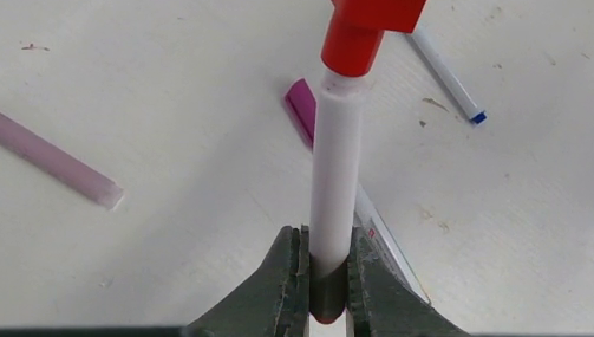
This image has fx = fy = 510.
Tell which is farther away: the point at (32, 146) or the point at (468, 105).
the point at (468, 105)

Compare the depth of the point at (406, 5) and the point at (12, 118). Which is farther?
the point at (12, 118)

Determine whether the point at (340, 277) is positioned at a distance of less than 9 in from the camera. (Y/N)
Y

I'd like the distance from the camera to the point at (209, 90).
10.7 in

